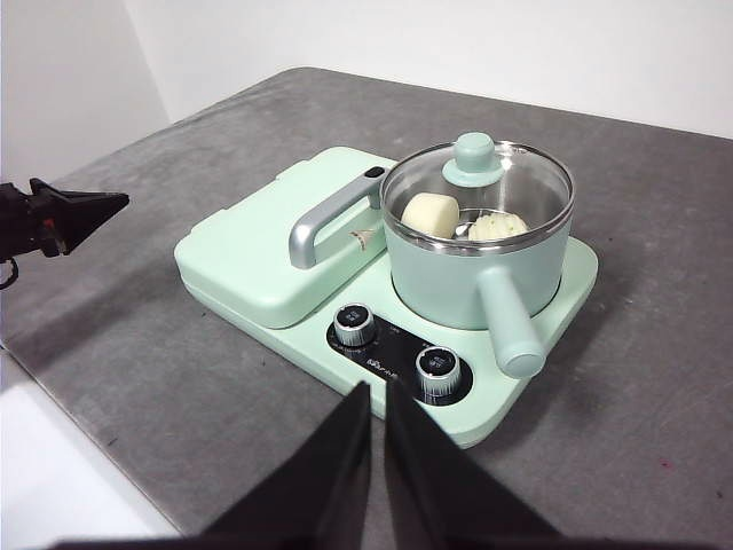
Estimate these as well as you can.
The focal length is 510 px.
Input: is the ridged bun closer than 1000 mm to the camera
True or false?
Output: True.
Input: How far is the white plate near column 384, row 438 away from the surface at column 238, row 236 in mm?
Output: No white plate visible.
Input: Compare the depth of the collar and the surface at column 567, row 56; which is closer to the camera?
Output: Not in view.
Input: I'd like the distance from the camera to the surface at column 561, row 136. Measure in mm.
Output: Roughly 762 mm.
Input: Find the table and give the pixel.
Output: column 640, row 378
